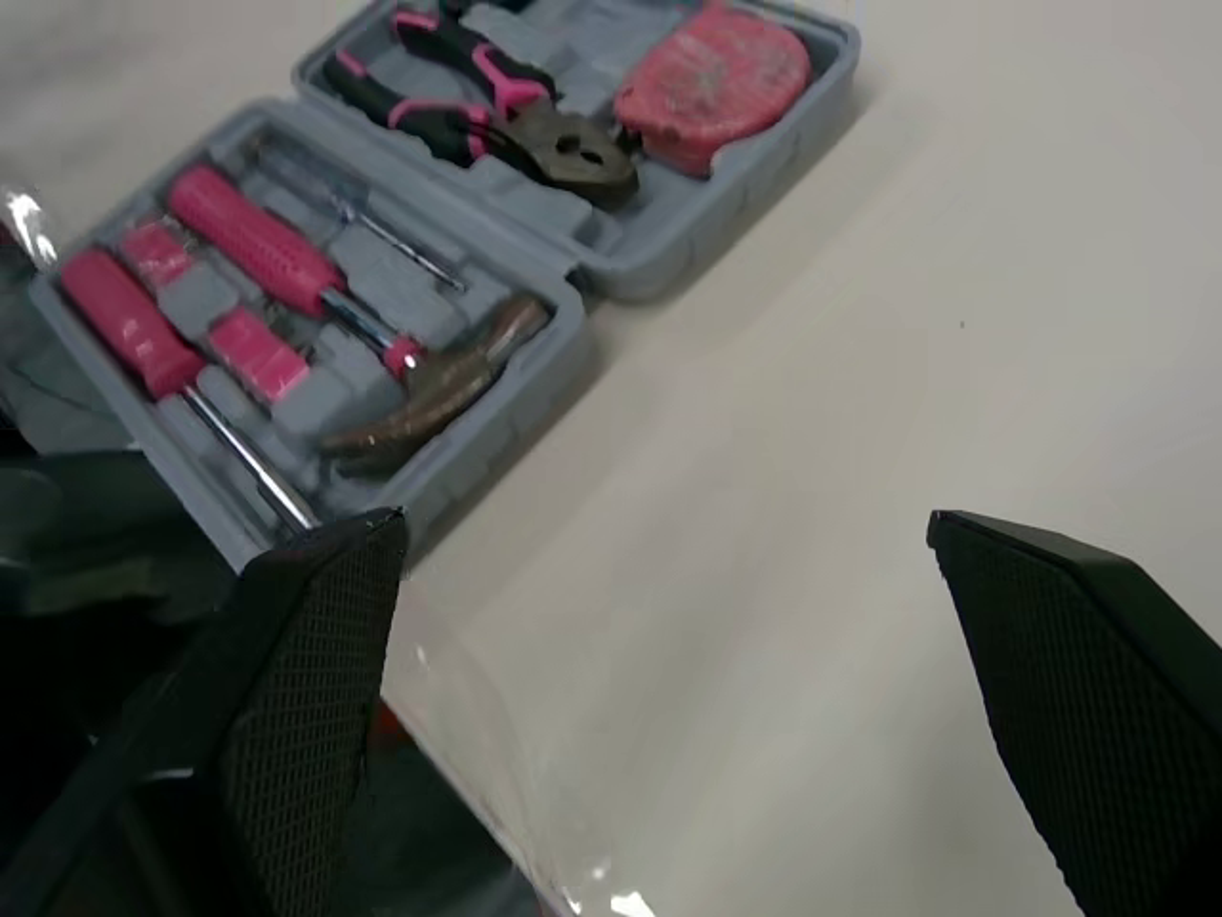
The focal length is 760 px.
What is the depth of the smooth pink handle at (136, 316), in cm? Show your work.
Actual size ≈ 1.9 cm
Endpoints: (107, 341), (152, 303)
Apparent size = sqrt((152 - 107)^2 + (341 - 303)^2) = 59 px
Depth = focal length * actual size / apparent size = 760 * 1.9 / 59 = 24.5 cm
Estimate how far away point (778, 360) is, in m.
0.208
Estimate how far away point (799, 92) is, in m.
0.236
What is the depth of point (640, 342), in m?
0.224
